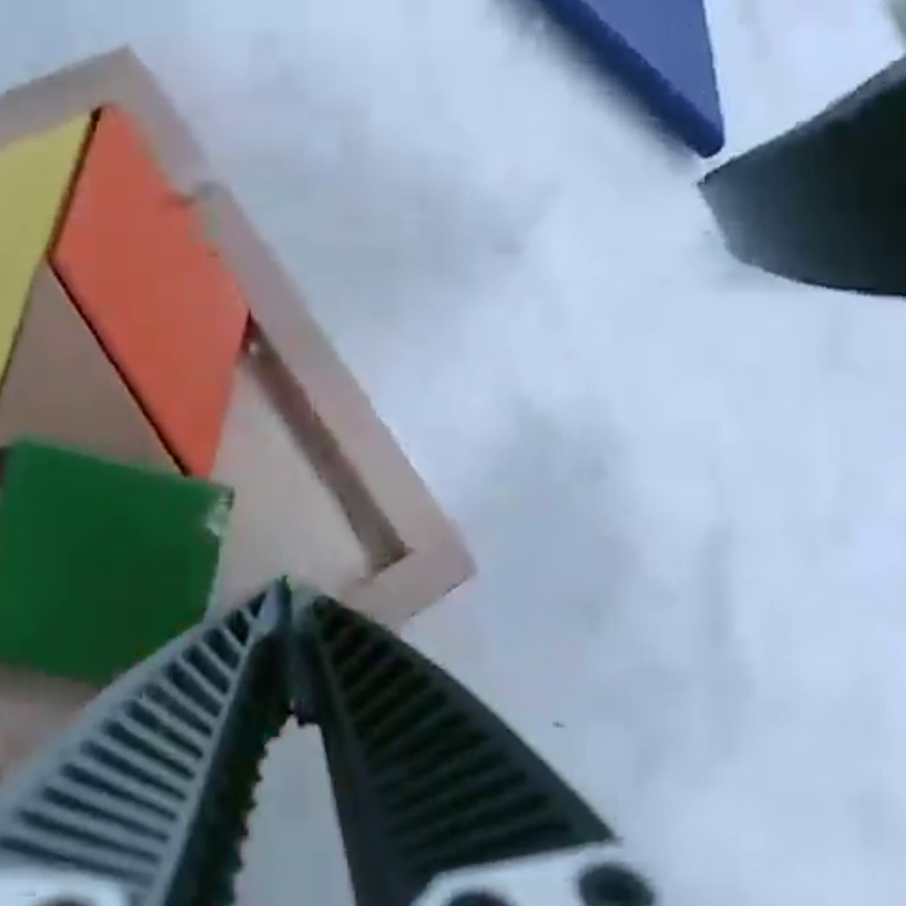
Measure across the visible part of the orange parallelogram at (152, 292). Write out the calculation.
Physical size: about 2.5 cm
Edges: (93, 331), (215, 253)
Size in the image = sqrt((215 - 93)^2 + (331 - 253)^2) = 145 px
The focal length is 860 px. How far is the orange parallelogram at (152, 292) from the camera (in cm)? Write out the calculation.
Depth = focal length * physical size / size in the image = 860 * 2.5 / 145 = 14.8 cm
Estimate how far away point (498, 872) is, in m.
0.073
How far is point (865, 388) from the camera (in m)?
0.182
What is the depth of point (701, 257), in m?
0.183
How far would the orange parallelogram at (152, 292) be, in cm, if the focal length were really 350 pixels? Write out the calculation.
Depth = focal length * physical size / size in the image = 350 * 2.5 / 145 = 6.0 cm
